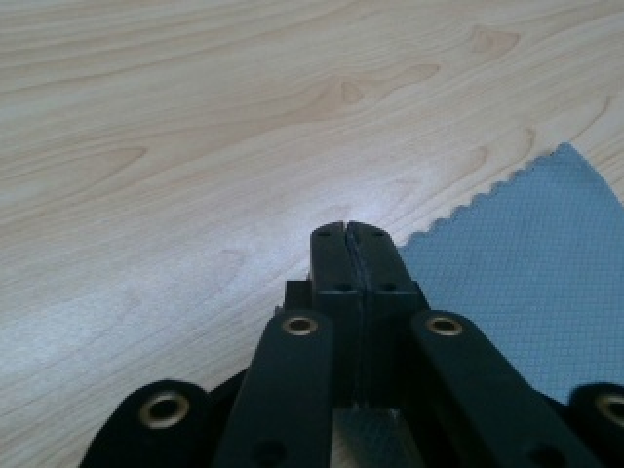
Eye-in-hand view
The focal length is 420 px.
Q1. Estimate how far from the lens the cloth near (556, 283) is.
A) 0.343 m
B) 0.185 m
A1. B

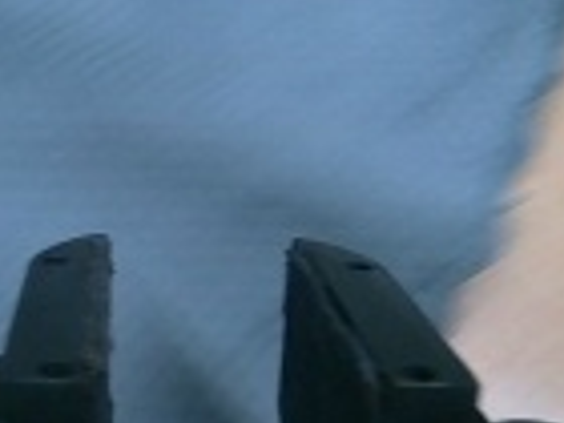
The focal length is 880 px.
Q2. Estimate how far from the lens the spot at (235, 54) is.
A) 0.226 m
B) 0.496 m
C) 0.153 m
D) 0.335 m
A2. C

